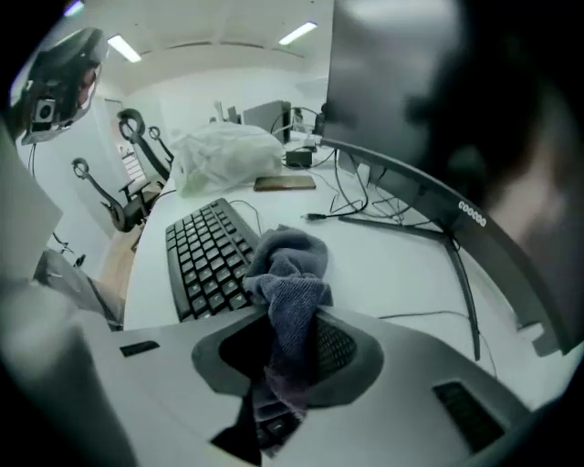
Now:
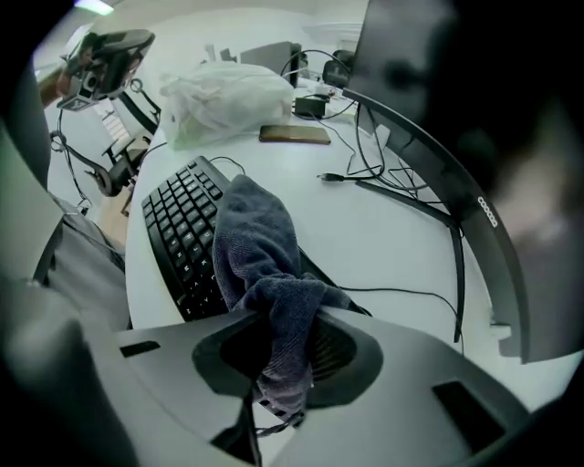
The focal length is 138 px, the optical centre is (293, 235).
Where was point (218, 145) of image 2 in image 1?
[219, 194]
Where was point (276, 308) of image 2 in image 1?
on the gripper
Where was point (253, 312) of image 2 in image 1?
on the gripper
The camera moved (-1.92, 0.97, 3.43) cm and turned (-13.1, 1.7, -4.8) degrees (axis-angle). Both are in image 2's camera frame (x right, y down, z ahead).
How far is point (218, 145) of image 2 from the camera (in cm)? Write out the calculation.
Match in image 1: (219, 194)
Lens distortion: too large to triangulate
Estimated depth ~ 24.3 cm
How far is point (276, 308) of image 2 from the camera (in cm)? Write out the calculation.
Match in image 1: it moves with the camera, so can't triangulate
Estimated depth ~ 8.3 cm
